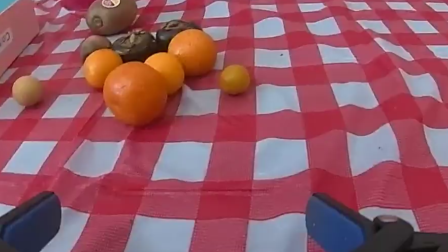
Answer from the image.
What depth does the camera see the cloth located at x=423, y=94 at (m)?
That's 0.219 m.

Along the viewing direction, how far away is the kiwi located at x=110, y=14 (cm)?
Roughly 38.9 cm from the viewpoint.

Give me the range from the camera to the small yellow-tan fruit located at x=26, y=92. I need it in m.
The small yellow-tan fruit located at x=26, y=92 sits about 0.285 m away.

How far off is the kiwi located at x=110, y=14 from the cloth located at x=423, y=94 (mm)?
308 mm or so.

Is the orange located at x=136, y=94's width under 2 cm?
no

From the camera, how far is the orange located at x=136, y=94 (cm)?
Approximately 23.1 cm.

